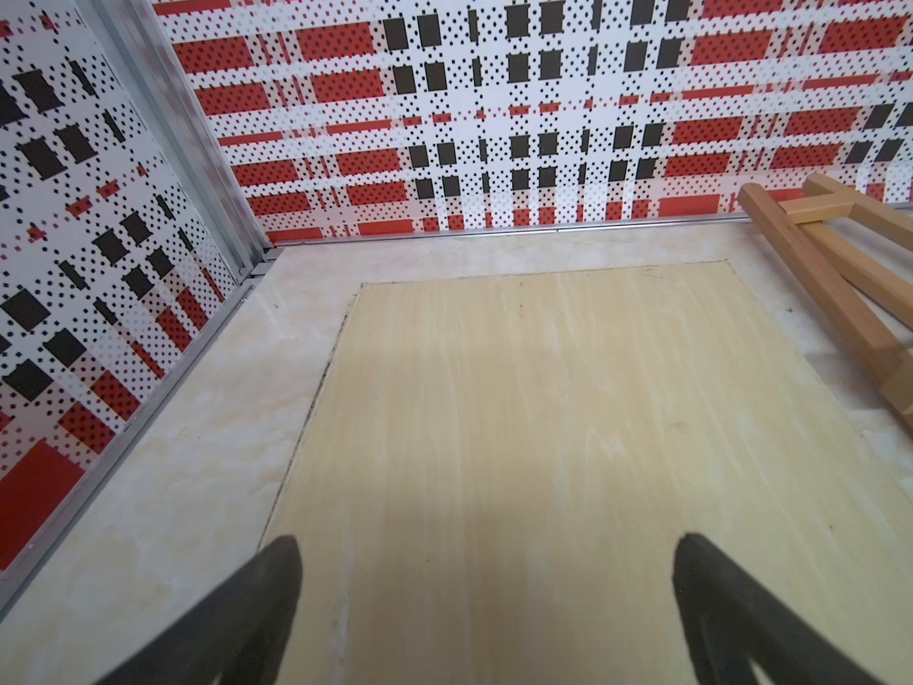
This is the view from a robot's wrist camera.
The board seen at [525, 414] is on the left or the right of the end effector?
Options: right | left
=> right
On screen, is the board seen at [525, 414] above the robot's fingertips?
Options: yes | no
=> yes
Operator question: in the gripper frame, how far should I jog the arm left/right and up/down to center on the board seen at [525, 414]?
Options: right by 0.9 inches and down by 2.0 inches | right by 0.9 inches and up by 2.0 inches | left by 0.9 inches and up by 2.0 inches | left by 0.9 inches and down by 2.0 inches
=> right by 0.9 inches and down by 2.0 inches
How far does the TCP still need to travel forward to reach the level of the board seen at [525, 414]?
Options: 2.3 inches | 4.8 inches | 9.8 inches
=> 4.8 inches
